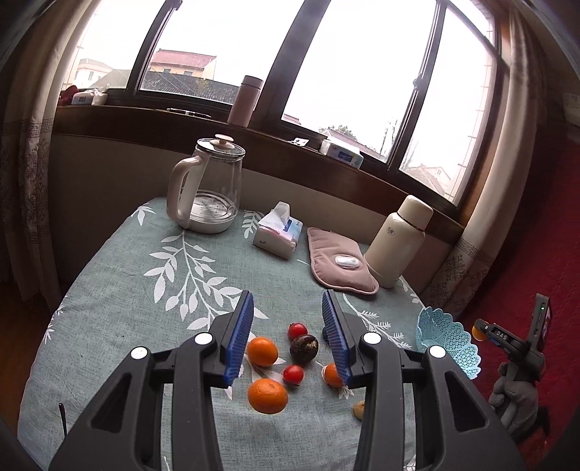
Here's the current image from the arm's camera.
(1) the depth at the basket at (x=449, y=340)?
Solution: 40.3 centimetres
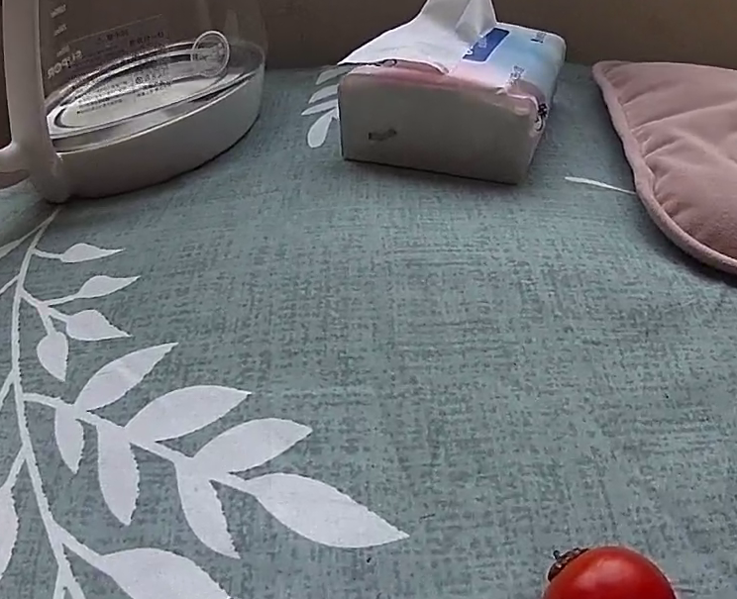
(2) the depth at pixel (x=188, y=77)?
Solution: 32.1 centimetres
